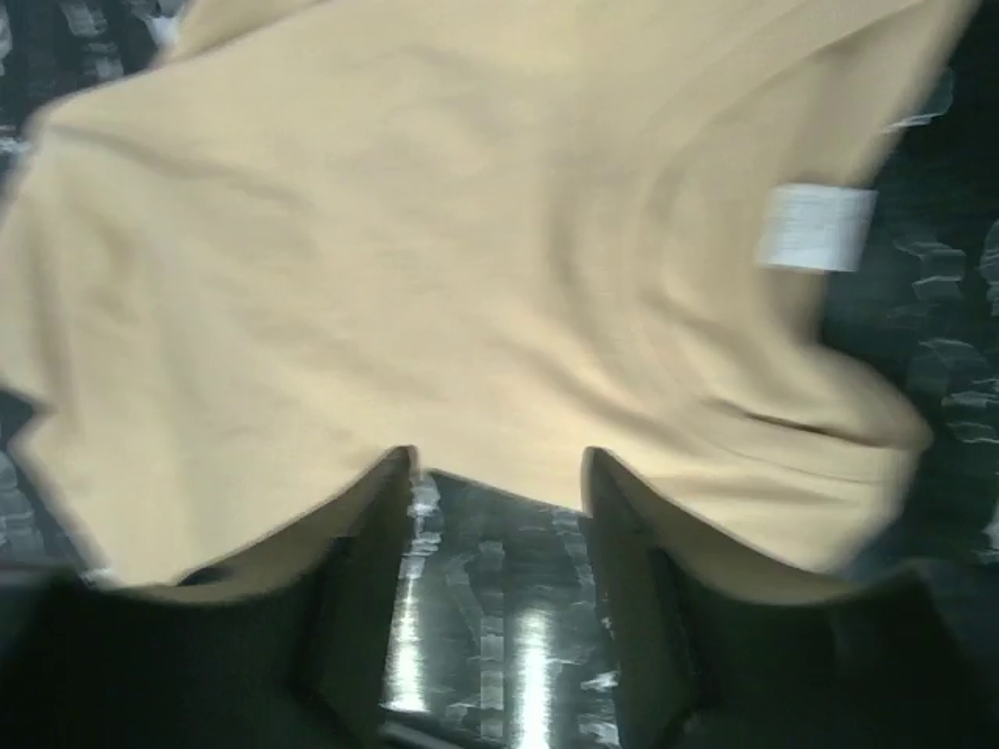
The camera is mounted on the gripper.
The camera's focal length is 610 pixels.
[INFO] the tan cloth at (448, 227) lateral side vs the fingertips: left
